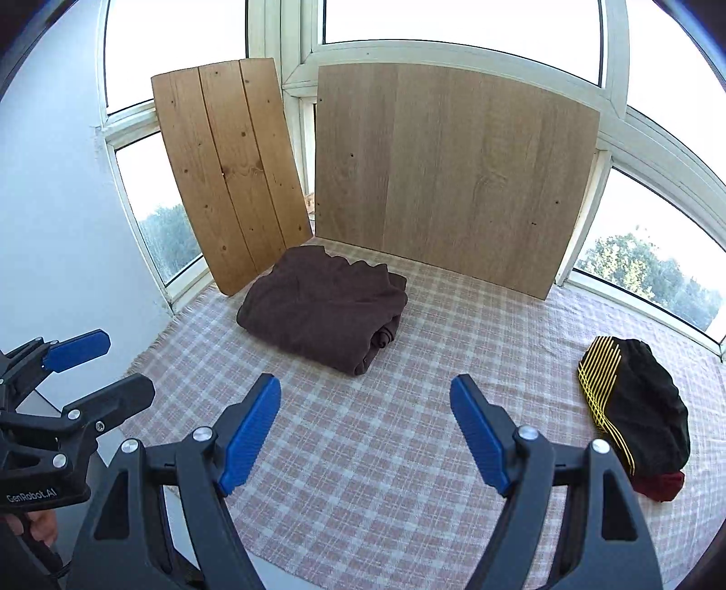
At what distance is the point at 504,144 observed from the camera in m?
0.390

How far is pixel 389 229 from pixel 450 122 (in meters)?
0.260

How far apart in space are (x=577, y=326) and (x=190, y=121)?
0.820 m

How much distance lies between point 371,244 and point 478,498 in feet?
1.726

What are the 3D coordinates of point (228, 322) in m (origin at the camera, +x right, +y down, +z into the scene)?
(-0.239, 0.035, 0.453)

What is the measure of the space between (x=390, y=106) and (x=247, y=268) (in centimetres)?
42.6

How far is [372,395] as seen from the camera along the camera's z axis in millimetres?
362

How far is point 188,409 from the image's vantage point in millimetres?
326

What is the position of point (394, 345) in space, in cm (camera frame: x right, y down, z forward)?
(4.6, 6.5, 42.4)

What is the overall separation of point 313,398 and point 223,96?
0.535 meters

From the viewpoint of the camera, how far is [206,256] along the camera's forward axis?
1.466ft

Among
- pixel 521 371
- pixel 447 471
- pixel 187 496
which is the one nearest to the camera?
pixel 187 496

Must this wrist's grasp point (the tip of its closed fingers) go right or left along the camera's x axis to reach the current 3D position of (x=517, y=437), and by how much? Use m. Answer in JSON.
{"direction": "right", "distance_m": 0.046}

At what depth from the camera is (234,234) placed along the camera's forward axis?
19.22 inches

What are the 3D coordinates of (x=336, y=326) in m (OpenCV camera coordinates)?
(-0.040, 0.035, 0.405)

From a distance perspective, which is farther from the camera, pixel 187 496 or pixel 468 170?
pixel 468 170

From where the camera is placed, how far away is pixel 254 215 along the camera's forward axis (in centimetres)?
51.4

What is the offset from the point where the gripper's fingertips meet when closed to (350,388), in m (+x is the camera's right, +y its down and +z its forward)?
(-0.020, 0.080, 0.239)

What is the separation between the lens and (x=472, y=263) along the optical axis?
1.789 feet

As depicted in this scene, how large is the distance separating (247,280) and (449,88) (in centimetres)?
54.2

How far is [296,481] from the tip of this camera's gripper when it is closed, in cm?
23.7

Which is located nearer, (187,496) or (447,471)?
(187,496)

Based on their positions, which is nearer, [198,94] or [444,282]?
[198,94]

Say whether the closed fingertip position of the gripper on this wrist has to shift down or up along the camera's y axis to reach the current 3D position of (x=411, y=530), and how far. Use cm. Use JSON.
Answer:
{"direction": "down", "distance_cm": 21.3}

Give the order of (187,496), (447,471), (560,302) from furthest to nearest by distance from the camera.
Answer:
(560,302) > (447,471) > (187,496)

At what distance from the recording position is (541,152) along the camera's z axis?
1.207 feet

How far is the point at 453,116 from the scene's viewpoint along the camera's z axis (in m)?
0.399
